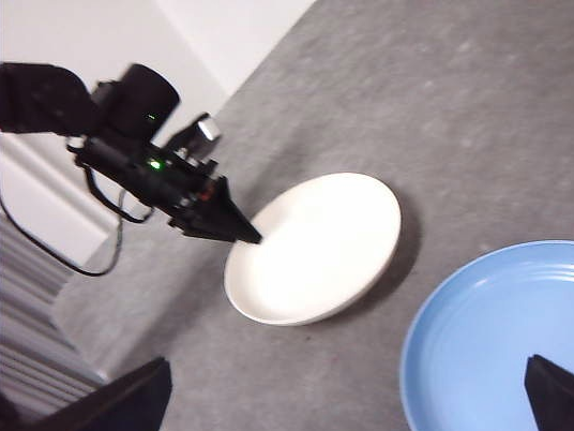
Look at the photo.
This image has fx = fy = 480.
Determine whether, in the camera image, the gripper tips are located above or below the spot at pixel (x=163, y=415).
above
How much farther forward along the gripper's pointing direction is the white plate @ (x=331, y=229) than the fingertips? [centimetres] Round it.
39
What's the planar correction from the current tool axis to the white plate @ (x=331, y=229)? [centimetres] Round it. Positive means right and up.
-2, -9
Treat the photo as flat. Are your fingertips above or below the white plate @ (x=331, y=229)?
below
